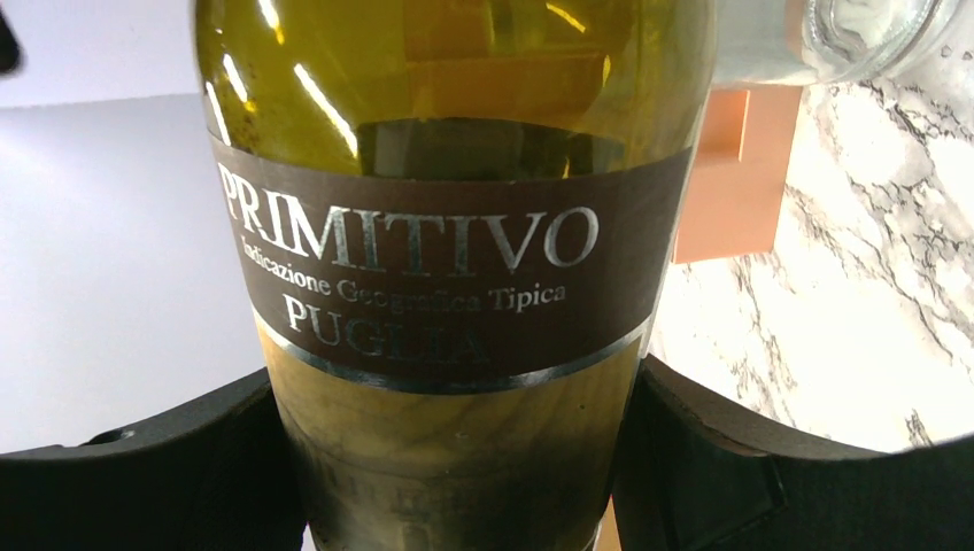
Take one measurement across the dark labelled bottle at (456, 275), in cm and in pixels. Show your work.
True size: about 5.9 cm
Opposite edges: (245, 275), (661, 275)
Size in pixels = 661 - 245 = 416 px
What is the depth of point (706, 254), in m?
0.41
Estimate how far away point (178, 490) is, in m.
0.07
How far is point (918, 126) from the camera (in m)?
0.28
